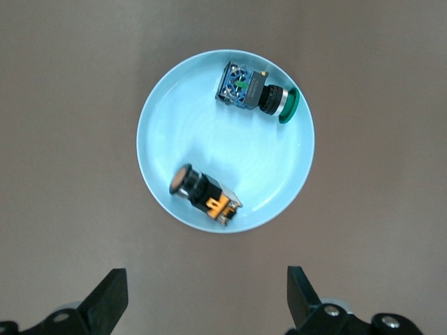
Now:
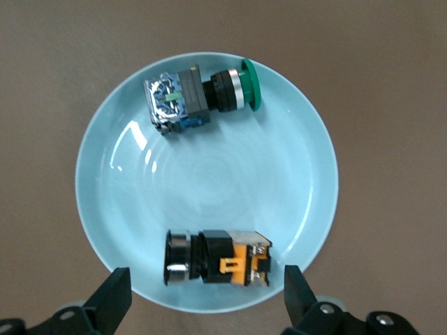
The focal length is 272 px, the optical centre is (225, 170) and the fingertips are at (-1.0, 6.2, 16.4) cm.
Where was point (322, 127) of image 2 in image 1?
[310, 156]
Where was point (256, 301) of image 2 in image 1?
[210, 230]
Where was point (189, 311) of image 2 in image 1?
[171, 214]
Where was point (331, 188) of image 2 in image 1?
[290, 194]
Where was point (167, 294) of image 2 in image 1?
[165, 198]
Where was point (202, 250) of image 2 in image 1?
[203, 187]
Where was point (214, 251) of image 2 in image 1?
[209, 191]
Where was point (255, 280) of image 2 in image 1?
[220, 219]
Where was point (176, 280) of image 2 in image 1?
[178, 195]
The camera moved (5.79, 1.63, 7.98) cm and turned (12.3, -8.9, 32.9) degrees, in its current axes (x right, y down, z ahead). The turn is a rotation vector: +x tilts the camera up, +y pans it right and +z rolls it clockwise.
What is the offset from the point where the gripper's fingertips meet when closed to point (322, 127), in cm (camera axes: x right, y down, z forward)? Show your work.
Same point in image 1: (310, 156)
Lens distortion: small
Corrected for the turn = (310, 156) rotated by (-12.3, 8.9, -32.9) degrees = (350, 154)
Parallax in x = 350 − 322 = 28 px
Pixels from centre = 350 − 225 = 125 px
Depth = (focal length × move right − pixels from centre × move ahead) / parallax = (272 × 5.79 − 125 × 7.98) / 28 = (1574.88 − 997.5) / 28 = 577.38 / 28 = 20.6 cm
Right of the camera = (x − centre x) × depth / focal length = (322 − 225) × 20.6 / 272 = 7.3 cm
Down from the camera = (y − centre y) × depth / focal length = (127 − 170) × 20.6 / 272 = -3.3 cm
From the fingertips = (right, down, depth) − fingertips = (7.3, -3.3, 20.6) − (-1.0, 6.2, 16.4) = (8.3, -9.5, 4.2) cm
If I closed now, would that point be between the fingertips? no
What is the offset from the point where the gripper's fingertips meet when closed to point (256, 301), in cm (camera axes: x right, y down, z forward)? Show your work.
Same point in image 1: (210, 230)
Lens distortion: small
Corrected for the turn = (210, 230) rotated by (-12.3, 8.9, -32.9) degrees = (306, 279)
Parallax in x = 306 − 256 = 50 px
Pixels from centre = 306 − 225 = 81 px
Depth = (focal length × move right − pixels from centre × move ahead) / parallax = (272 × 5.79 − 81 × 7.98) / 50 = (1574.88 − 646.38) / 50 = 928.5 / 50 = 18.6 cm
Right of the camera = (x − centre x) × depth / focal length = (256 − 225) × 18.6 / 272 = 2.1 cm
Down from the camera = (y − centre y) × depth / focal length = (301 − 170) × 18.6 / 272 = 9.0 cm
From the fingertips = (right, down, depth) − fingertips = (2.1, 9.0, 18.6) − (-1.0, 6.2, 16.4) = (3.1, 2.8, 2.2) cm
If I closed now, would that point be between the fingertips? no
